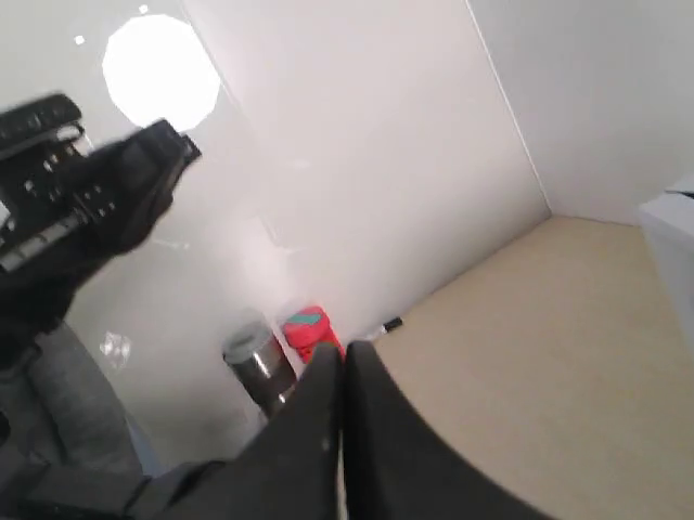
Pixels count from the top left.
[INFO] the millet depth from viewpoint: not found
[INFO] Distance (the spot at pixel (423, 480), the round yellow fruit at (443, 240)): no round yellow fruit in this image
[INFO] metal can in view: Y
